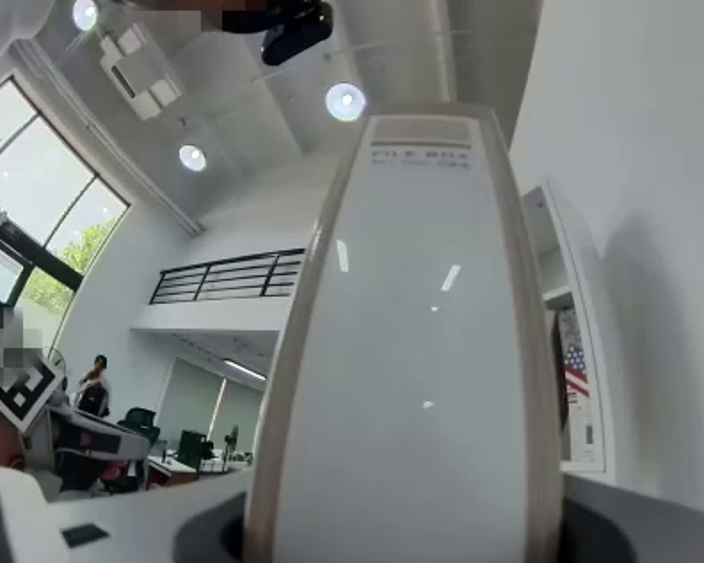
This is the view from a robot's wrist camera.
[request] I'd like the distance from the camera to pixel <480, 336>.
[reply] ~2.6 inches
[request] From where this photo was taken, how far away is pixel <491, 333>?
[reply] ~2.6 inches
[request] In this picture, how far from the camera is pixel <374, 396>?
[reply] ~2.5 inches
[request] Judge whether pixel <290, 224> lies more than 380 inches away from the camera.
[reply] No
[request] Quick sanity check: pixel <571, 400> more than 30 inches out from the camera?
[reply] No
